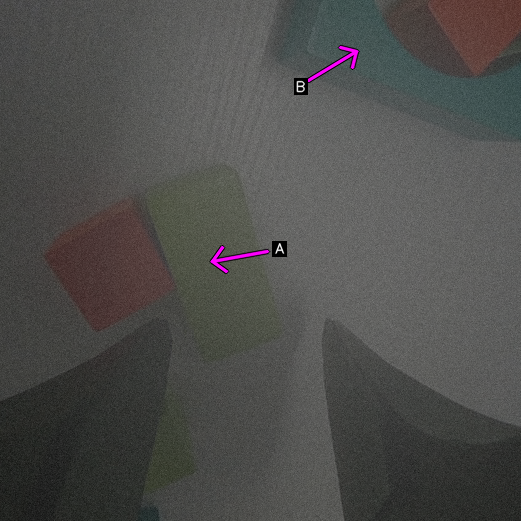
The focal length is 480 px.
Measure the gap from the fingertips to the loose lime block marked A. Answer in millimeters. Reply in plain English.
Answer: Measured from the fingertips, the loose lime block marked A is 31mm away.
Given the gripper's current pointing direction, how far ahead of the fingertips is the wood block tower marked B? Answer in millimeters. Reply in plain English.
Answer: Along where the gripper points, the separation between its tips and the wood block tower marked B is 40mm.
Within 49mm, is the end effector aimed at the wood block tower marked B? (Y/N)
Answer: N
